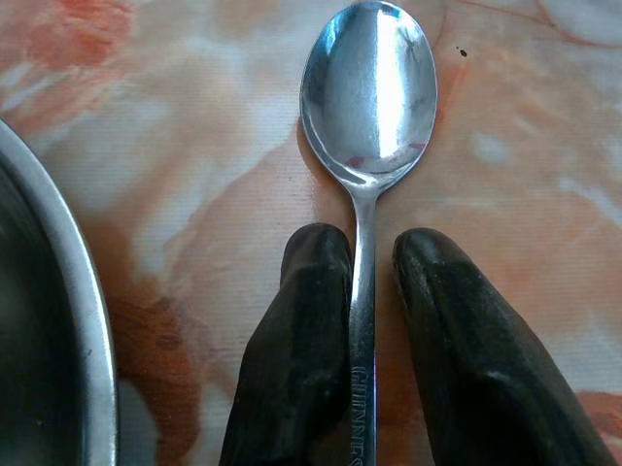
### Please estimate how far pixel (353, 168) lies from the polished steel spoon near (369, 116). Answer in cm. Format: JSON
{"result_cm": 1.8}

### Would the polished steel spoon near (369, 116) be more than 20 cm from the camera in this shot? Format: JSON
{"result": false}

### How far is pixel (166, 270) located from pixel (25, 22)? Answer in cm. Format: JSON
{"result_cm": 10.1}

